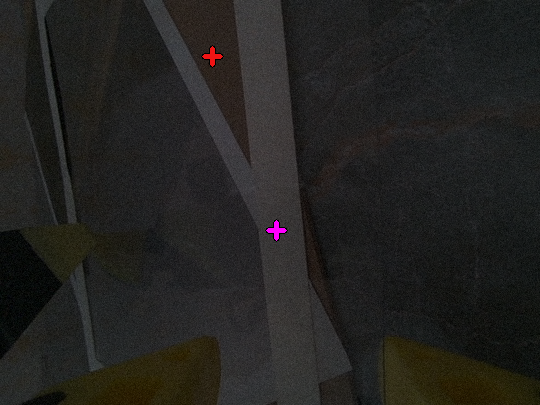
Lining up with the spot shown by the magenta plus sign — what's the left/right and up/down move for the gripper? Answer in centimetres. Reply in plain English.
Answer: You point straight at the spot shown by the magenta plus sign after moving 0.9cm left and 0.9cm up.
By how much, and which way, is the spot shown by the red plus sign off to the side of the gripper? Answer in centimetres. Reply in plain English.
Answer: Taken left-right from the claw, the spot shown by the red plus sign is located 3.7cm left.
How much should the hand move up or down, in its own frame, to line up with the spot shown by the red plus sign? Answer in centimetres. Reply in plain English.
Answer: In the wrist view, the vertical jog that puts the tool tip in line with the spot shown by the red plus sign is 6.8cm up.
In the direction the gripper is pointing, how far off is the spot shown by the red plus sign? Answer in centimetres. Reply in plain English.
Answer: Along where the gripper points, the separation between its tips and the spot shown by the red plus sign is 9.6cm.
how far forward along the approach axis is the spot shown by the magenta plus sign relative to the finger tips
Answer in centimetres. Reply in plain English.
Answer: To be level with the spot shown by the magenta plus sign, the gripper must still advance 5.2cm.
